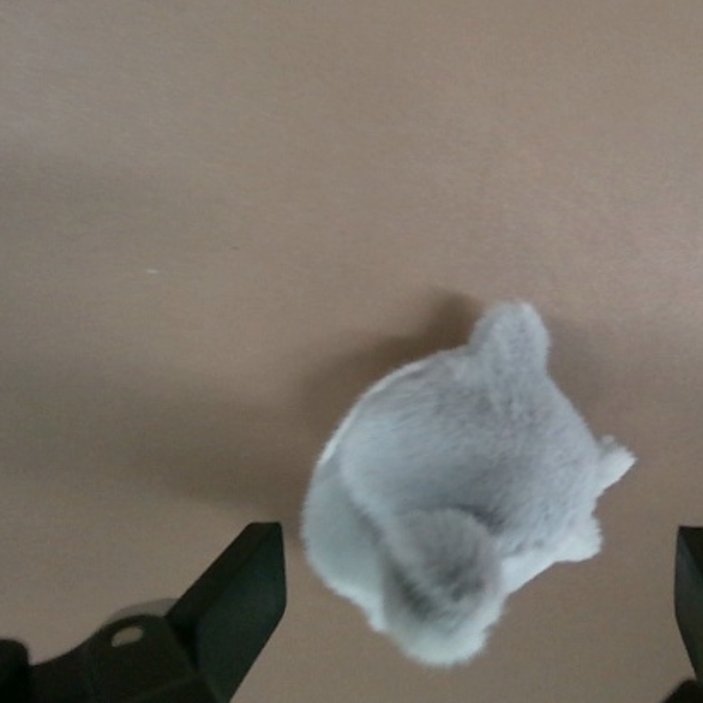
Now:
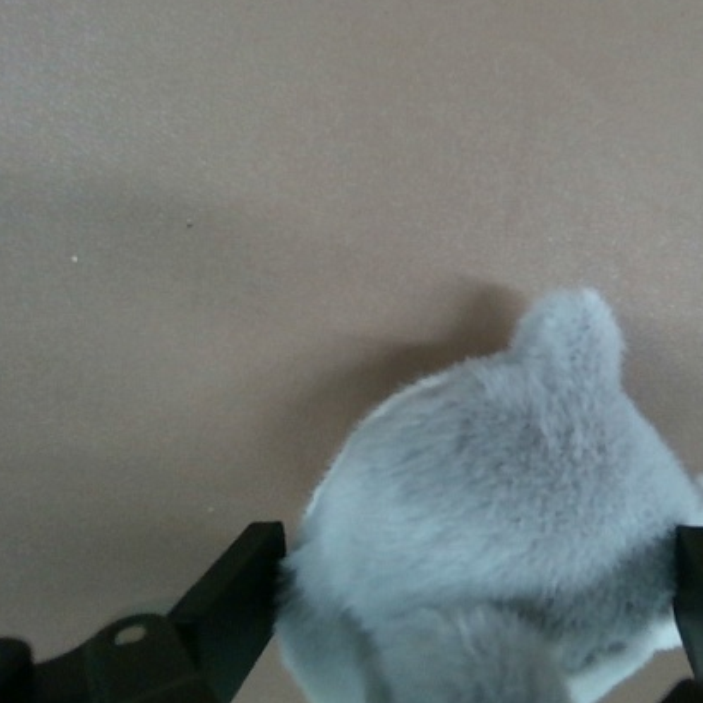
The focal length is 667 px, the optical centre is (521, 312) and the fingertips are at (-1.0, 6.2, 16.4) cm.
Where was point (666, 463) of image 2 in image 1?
[576, 424]
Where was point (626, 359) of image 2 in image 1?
[552, 352]
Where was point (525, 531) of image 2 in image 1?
[480, 464]
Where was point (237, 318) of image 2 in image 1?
[265, 315]
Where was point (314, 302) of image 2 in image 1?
[324, 305]
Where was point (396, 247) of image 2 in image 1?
[386, 266]
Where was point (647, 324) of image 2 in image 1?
[572, 325]
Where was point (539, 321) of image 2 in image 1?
[490, 325]
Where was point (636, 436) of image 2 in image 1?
[555, 405]
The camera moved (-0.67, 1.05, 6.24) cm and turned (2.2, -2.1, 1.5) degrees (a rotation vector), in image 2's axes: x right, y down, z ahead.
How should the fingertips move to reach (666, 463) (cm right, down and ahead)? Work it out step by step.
In image 1: (576, 424)
Lens distortion: small
Without the rotation = (576, 424) rotated by (-2.2, 2.1, -1.5) degrees = (604, 449)
Parallax in x = 604 − 666 = -62 px
Pixels from centre = 604 − 521 = 83 px
Depth = (focal length × move right − pixels from centre × move ahead) ÷ parallax = (667 × (-0.67) − 83 × 6.24) ÷ (-62) = (-446.89 − 517.92) ÷ (-62) = -964.81 ÷ (-62) = 15.6 cm
Right of the camera = (x − centre x) × depth ÷ focal length = (666 − 521) × 15.6 ÷ 667 = 3.4 cm
Down from the camera = (y − centre y) × depth ÷ focal length = (463 − 312) × 15.6 ÷ 667 = 3.5 cm
From the fingertips = (right, down, depth) − fingertips = (3.4, 3.5, 15.6) − (-1.0, 6.2, 16.4) = (4.4, -2.7, -0.8) cm
Would closing now pinch that exact spot? no
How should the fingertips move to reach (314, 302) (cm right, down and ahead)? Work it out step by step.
In image 1: (324, 305)
Lens distortion: small
Without the rotation = (324, 305) rotated by (-2.2, 2.1, -1.5) degrees = (350, 335)
Parallax in x = 350 − 314 = 36 px
Pixels from centre = 350 − 521 = -171 px
Depth = (focal length × move right − pixels from centre × move ahead) ÷ parallax = (667 × (-0.67) − (-171) × 6.24) ÷ 36 = (-446.89 − (-1067.04)) ÷ 36 = 620.15 ÷ 36 = 17.2 cm
Right of the camera = (x − centre x) × depth ÷ focal length = (314 − 521) × 17.2 ÷ 667 = -5.3 cm
Down from the camera = (y − centre y) × depth ÷ focal length = (302 − 312) × 17.2 ÷ 667 = -0.3 cm
From the fingertips = (right, down, depth) − fingertips = (-5.3, -0.3, 17.2) − (-1.0, 6.2, 16.4) = (-4.3, -6.5, 0.8) cm
Would closing now pinch that exact spot? no
